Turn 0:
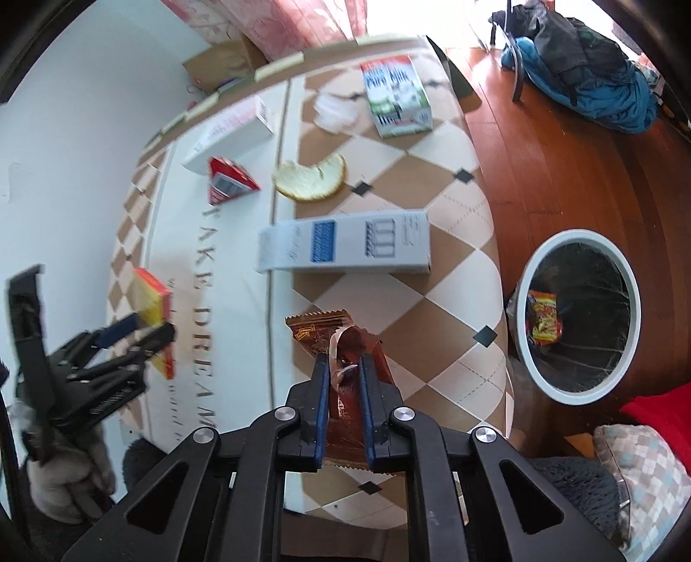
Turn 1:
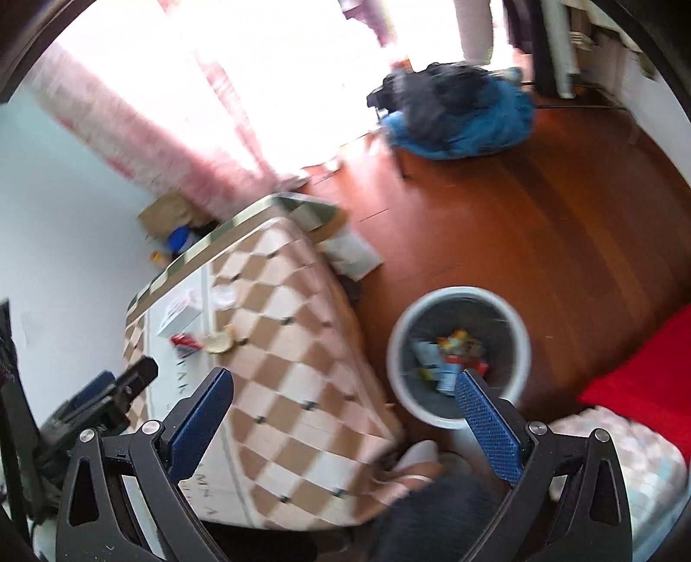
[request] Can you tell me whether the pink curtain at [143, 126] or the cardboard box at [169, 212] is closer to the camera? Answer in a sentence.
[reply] The pink curtain is closer to the camera.
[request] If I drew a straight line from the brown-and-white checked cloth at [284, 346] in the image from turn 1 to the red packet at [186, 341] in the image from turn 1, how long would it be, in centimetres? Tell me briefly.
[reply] ~19.6 cm
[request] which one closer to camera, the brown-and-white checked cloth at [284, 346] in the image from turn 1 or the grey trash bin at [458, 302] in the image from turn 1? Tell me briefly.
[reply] The brown-and-white checked cloth, I think.
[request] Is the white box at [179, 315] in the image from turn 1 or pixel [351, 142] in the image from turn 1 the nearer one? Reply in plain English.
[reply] The white box at [179, 315] in the image from turn 1, by the look of it.
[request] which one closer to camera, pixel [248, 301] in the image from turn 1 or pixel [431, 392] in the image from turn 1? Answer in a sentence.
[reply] Pixel [248, 301] in the image from turn 1 sits closer.
